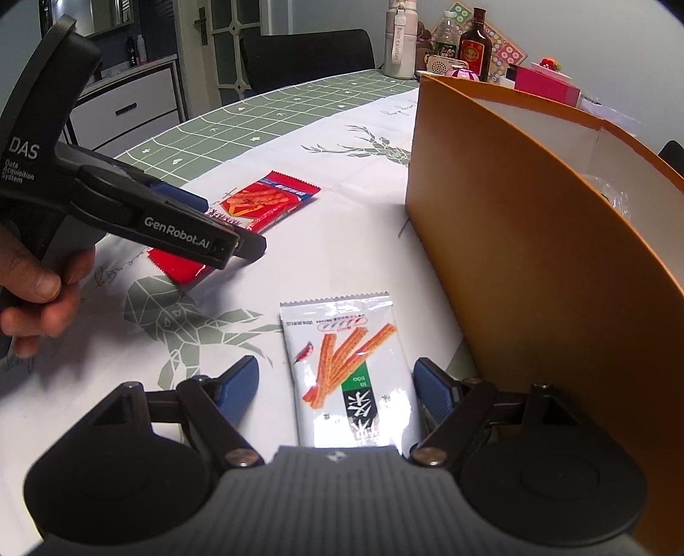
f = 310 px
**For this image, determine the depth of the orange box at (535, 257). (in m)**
approximately 0.108 meters

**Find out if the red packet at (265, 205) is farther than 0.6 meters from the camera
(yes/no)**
no

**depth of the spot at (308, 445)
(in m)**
approximately 0.127 meters

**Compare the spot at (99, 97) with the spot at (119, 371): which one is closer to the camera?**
the spot at (119, 371)

